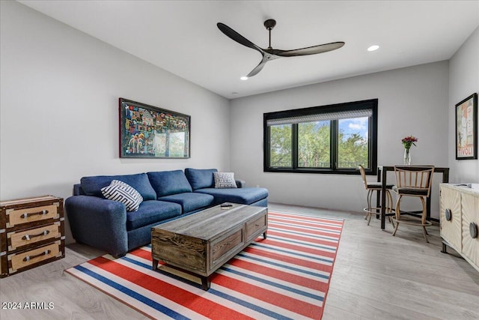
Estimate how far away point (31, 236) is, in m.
2.014
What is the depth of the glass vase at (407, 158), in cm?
326.2
